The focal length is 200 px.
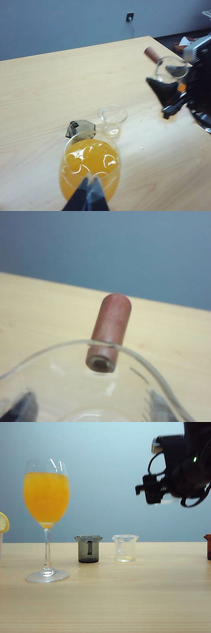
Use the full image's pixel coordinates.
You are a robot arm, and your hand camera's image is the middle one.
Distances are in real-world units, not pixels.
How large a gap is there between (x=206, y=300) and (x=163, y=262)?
0.15m

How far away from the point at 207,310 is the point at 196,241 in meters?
0.18

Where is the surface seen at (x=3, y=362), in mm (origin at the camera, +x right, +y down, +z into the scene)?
(-154, 70, 312)

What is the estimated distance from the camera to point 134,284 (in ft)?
1.69

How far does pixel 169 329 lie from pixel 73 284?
0.935 ft

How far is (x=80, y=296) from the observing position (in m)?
0.52

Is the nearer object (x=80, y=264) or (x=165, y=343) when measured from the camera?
(x=165, y=343)

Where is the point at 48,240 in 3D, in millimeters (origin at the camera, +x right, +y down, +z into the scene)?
(-139, -187, 500)

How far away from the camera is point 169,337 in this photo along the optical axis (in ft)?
1.34

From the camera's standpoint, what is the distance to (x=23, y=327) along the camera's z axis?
389mm

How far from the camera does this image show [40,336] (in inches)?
14.56

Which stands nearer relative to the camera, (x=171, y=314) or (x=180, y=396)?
(x=180, y=396)

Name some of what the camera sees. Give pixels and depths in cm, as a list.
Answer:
- reddish-brown stub handle (110,332): 9.5 cm

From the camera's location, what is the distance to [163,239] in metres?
0.44

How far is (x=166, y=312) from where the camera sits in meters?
0.49

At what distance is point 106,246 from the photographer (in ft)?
1.56

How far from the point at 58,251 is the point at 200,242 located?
0.34 metres

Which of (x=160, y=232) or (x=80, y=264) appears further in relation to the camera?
(x=80, y=264)
